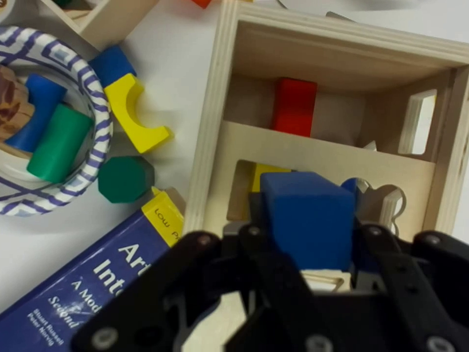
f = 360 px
Tell me how far it is between the green block seen at 127,172 and the red block seen at 296,92. Report lengths in mm.
Answer:
About 144 mm
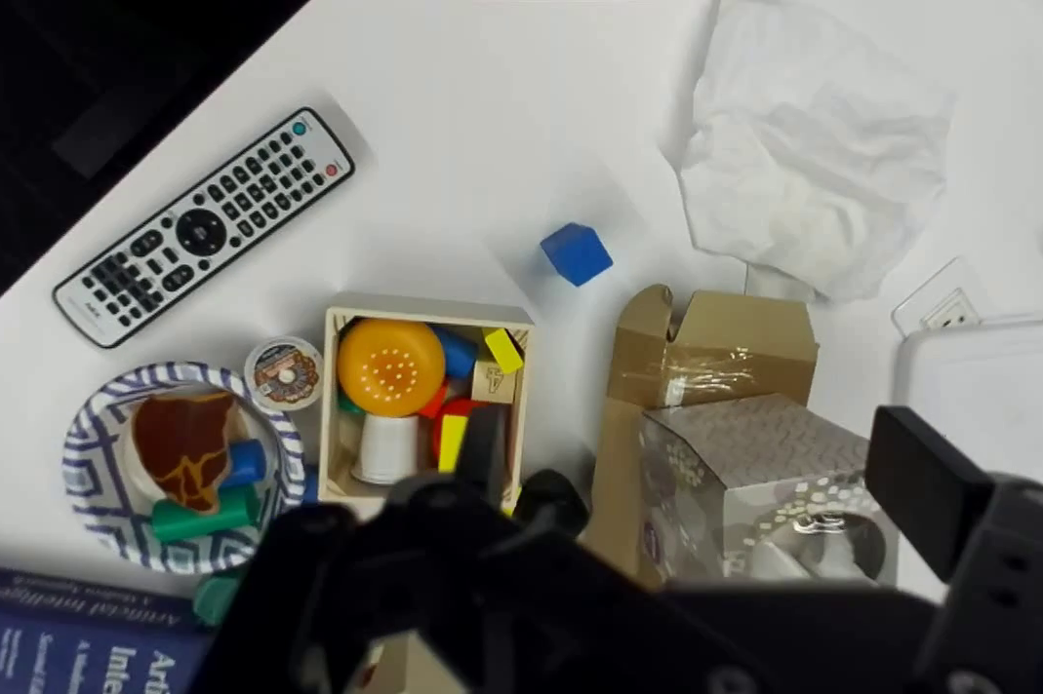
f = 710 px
Tell me how far it is between the patterned bowl seen at 109,495 and the remote control seen at 292,167. Report lengths in mm.
Answer:
About 253 mm
